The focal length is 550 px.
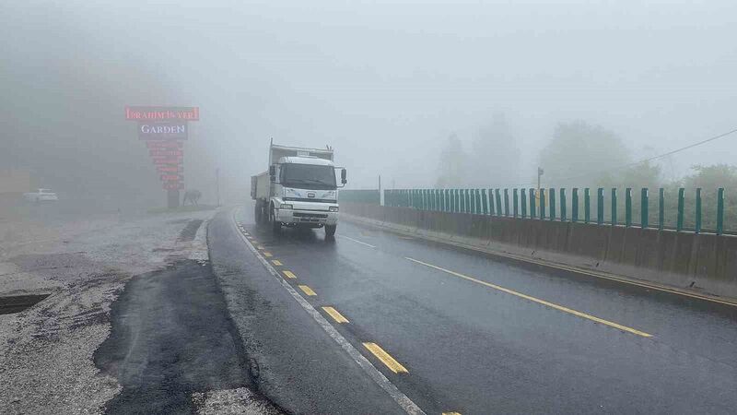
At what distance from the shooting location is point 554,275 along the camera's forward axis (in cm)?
1130

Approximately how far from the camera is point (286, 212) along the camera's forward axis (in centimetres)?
1866

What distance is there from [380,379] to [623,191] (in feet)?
213

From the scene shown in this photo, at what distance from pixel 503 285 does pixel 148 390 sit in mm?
6893

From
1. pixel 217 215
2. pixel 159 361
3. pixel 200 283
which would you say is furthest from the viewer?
pixel 217 215

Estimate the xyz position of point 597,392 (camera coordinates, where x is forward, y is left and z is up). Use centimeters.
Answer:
(472, -197, -159)

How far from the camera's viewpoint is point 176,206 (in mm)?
48406

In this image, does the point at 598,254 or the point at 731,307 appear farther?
the point at 598,254

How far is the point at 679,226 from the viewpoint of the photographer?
1055 cm

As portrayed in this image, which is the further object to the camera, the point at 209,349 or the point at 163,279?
the point at 163,279

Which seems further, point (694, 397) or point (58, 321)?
point (58, 321)

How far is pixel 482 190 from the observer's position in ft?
63.6

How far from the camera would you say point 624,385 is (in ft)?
16.0

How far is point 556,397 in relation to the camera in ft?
15.1

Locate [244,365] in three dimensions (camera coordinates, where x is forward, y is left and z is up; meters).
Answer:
(5.32, 1.20, -1.53)

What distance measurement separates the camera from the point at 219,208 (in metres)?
51.6

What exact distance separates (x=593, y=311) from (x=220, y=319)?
17.1 feet

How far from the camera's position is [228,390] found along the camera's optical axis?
4.67 meters

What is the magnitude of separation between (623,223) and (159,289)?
33.1ft

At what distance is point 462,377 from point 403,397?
773mm

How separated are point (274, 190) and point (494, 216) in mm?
8113

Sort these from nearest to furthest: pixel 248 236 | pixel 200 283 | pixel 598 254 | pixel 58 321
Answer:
1. pixel 58 321
2. pixel 200 283
3. pixel 598 254
4. pixel 248 236

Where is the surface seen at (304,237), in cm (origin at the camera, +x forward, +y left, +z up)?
(1970, 230, -108)
